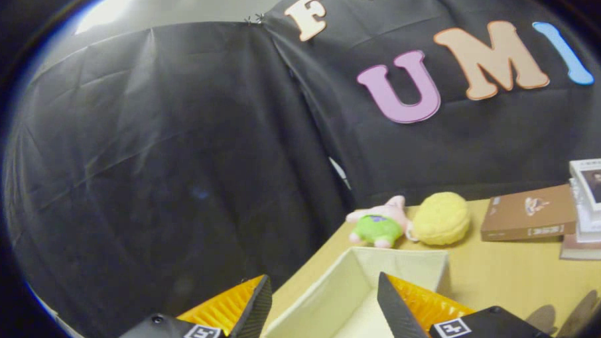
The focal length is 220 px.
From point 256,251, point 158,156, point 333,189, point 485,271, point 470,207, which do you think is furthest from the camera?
point 333,189

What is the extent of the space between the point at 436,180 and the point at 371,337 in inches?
28.56

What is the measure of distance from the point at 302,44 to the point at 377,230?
102.7cm

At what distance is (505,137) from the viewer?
1.621ft

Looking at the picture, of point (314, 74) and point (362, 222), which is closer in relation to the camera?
point (362, 222)

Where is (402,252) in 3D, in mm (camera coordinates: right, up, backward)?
(165, -155, -302)

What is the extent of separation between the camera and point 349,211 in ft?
3.23

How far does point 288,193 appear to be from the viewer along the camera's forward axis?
813mm

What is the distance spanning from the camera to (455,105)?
598 mm

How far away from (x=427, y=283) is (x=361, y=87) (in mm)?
851

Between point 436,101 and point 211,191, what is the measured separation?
33.63 inches

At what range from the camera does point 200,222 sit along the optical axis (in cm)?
61.0

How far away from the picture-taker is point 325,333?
0.977 ft

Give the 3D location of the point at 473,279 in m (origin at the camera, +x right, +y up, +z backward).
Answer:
(0.352, -0.251, -0.284)

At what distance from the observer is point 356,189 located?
1.02 metres

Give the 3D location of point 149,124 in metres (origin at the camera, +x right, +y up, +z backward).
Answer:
(-0.508, 0.186, -0.588)

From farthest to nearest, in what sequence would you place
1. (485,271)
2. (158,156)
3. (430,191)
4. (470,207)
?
(430,191)
(158,156)
(470,207)
(485,271)

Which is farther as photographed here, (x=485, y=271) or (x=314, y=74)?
(x=314, y=74)

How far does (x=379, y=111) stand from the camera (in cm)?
83.7

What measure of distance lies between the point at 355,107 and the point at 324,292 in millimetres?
837

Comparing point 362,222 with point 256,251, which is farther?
point 256,251

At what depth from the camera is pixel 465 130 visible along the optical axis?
23.92 inches

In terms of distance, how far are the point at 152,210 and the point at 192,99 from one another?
0.47 meters
